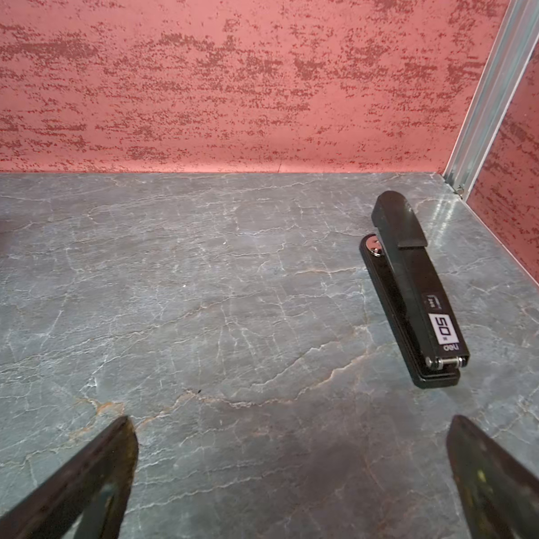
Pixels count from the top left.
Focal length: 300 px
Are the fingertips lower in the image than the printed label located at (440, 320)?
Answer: Yes.
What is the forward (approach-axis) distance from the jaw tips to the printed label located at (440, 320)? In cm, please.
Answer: 10.2 cm.
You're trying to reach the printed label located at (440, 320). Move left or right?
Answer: Right.
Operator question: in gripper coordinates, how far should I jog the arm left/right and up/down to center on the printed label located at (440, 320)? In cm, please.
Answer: Right by 9.7 cm, down by 3.4 cm.
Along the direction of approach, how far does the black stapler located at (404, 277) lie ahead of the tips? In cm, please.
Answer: 13.4 cm.
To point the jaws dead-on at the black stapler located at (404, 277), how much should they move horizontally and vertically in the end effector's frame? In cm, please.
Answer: Right by 8.1 cm, down by 2.1 cm.
